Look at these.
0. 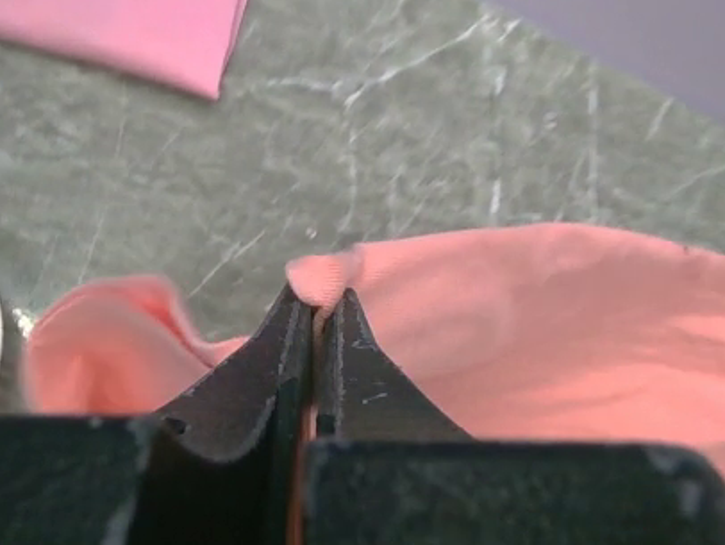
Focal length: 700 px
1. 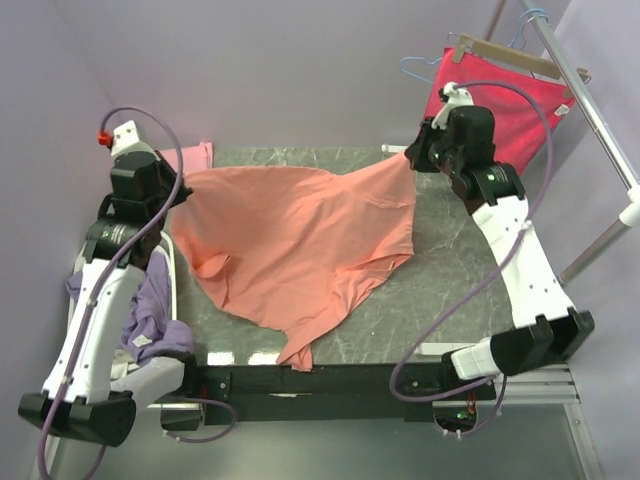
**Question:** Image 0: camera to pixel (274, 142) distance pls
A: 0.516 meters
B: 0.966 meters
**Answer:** A

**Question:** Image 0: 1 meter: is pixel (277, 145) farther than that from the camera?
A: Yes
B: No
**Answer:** B

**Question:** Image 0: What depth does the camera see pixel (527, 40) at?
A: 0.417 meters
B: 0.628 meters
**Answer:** B

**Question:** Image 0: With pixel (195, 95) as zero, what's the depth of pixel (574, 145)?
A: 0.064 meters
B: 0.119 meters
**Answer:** B

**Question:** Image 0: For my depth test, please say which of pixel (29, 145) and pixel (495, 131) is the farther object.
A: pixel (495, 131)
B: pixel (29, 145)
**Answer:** A

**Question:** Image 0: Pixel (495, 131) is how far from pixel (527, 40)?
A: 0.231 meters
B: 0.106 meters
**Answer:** B

